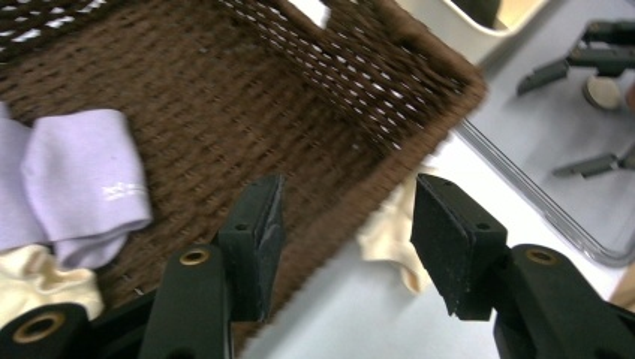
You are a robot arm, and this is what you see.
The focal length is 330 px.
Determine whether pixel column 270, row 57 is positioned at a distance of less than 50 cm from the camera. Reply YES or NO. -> YES
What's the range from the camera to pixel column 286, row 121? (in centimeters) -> 25.1
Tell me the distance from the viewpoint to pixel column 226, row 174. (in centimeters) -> 23.3
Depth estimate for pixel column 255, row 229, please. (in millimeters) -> 72
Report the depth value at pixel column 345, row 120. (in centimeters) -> 25.6
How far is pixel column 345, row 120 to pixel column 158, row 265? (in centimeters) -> 16.8
